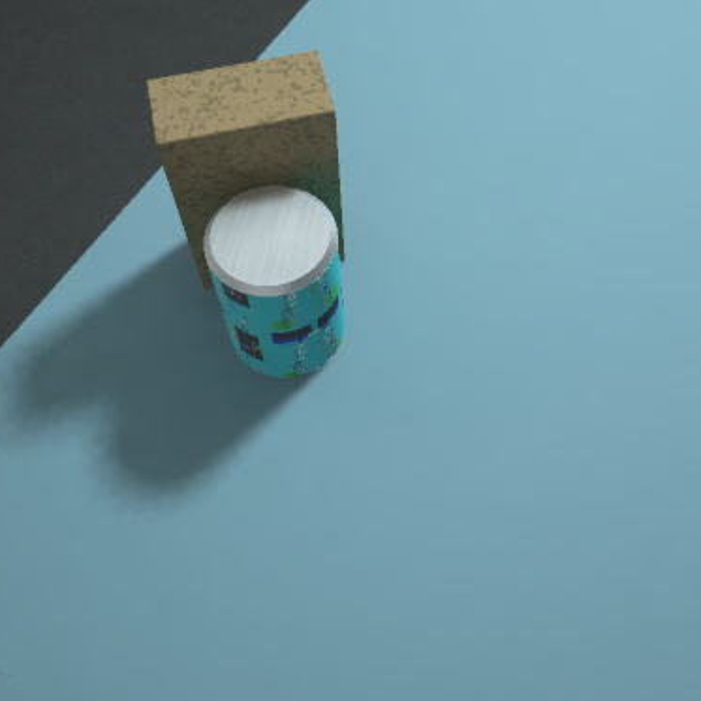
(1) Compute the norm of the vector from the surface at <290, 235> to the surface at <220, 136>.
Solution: About 6.5 cm.
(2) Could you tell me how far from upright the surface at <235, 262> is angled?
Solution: About 90 deg.
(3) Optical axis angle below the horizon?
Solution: About 63 deg.
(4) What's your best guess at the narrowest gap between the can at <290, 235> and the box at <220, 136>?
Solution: About 0.6 cm.
